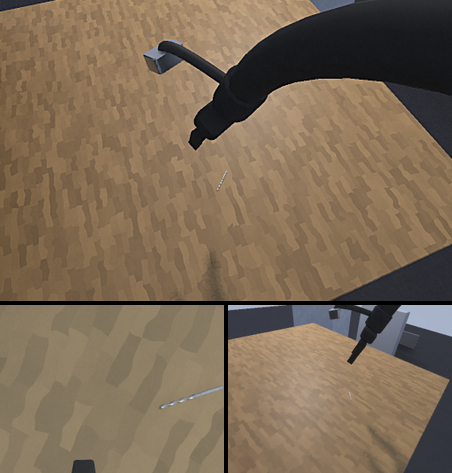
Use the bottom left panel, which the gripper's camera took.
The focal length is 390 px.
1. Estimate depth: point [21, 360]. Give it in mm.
301
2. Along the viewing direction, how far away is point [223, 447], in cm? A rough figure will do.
29
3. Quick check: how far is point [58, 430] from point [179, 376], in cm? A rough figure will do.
10
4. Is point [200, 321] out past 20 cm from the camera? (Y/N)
Y.
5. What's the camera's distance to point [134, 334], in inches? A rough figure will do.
11
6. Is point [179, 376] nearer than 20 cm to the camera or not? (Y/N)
N.
